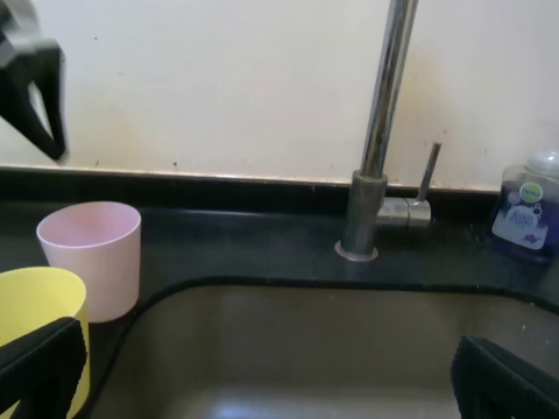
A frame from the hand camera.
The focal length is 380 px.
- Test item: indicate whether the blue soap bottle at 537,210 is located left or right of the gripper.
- right
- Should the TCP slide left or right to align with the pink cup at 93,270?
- left
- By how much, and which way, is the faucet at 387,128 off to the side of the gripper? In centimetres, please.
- 11.0 cm to the right
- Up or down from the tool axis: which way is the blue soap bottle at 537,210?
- down
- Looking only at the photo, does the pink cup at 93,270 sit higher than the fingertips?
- yes
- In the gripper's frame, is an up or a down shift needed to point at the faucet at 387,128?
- down
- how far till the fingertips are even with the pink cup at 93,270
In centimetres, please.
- around 16.4 cm
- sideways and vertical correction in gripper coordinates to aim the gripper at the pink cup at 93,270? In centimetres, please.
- 13.8 cm to the left, 10.1 cm down
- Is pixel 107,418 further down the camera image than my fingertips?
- yes
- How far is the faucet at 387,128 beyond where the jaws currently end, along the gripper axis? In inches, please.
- around 11.8 in
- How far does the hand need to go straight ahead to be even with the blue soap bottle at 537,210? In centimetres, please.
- around 31.4 cm
